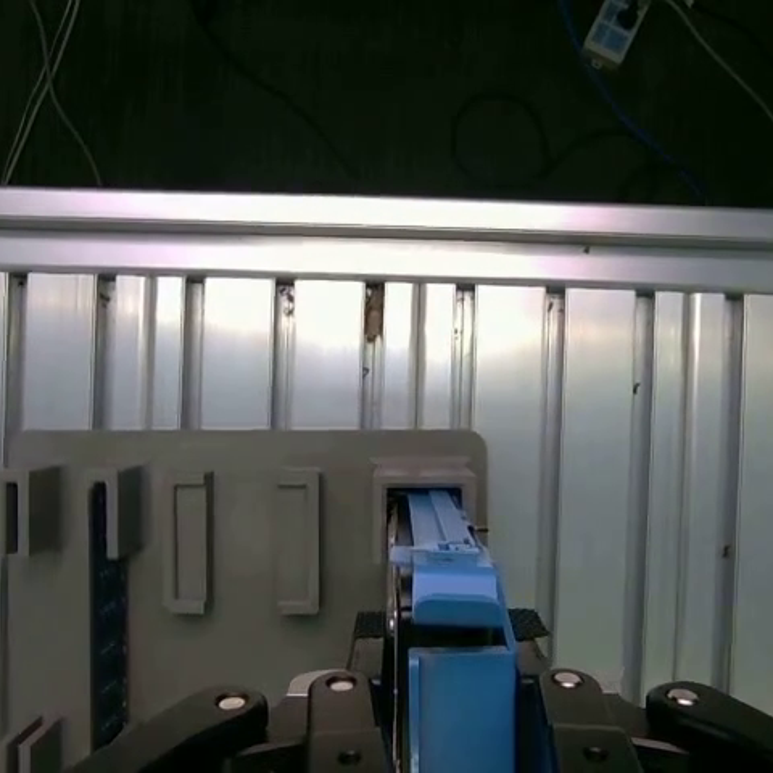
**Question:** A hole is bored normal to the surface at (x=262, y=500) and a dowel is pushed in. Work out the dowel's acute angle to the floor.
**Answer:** 88°

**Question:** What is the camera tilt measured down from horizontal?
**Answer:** 88°

